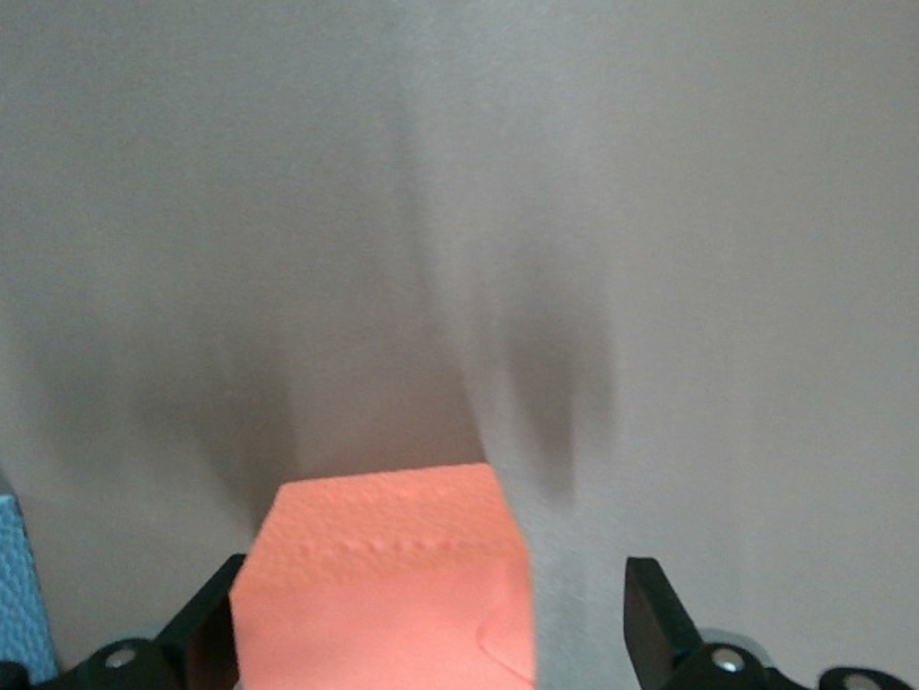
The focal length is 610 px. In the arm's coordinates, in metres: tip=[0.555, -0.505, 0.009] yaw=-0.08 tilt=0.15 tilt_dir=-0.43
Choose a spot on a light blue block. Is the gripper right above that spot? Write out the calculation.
Light blue block: at (10, 618)
Where the gripper would land: (444, 596)
Error right in the image: about -0.112 m
Error up in the image: about -0.001 m
Image right, in the arm's axes = (cos(yaw), sin(yaw)) = (cos(-0.08), sin(-0.08)) = (0.997, -0.080)
Image up, in the arm's axes = (-sin(yaw), cos(yaw)) = (0.080, 0.997)
Move = error right * image right + error up * image up = -0.112 * (0.997, -0.080) + (-0.001) * (0.080, 0.997) = (-0.112, 0.008) m
New position = tip + move = (0.555, -0.505) + (-0.112, 0.008) = (0.443, -0.497) m
Length of the move = sqrt((-0.112)^2 + 0.008^2) = 0.112 m
Lined up (within 0.02 m)? 0.112 >= 0.02, so no
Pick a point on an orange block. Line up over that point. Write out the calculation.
Orange block: at (381, 594)
Where the gripper would land: (444, 596)
Error right in the image: about -0.014 m
Error up in the image: about 0.026 m
Image right, in the arm's axes = (cos(yaw), sin(yaw)) = (cos(-0.08), sin(-0.08)) = (0.997, -0.080)
Image up, in the arm's axes = (-sin(yaw), cos(yaw)) = (0.080, 0.997)
Move = error right * image right + error up * image up = -0.014 * (0.997, -0.080) + 0.026 * (0.080, 0.997) = (-0.012, 0.027) m
New position = tip + move = (0.555, -0.505) + (-0.012, 0.027) = (0.543, -0.478) m
Length of the move = sqrt((-0.012)^2 + 0.027^2) = 0.030 m
Lined up already (within 0.02 m)? 0.030 >= 0.02, so no
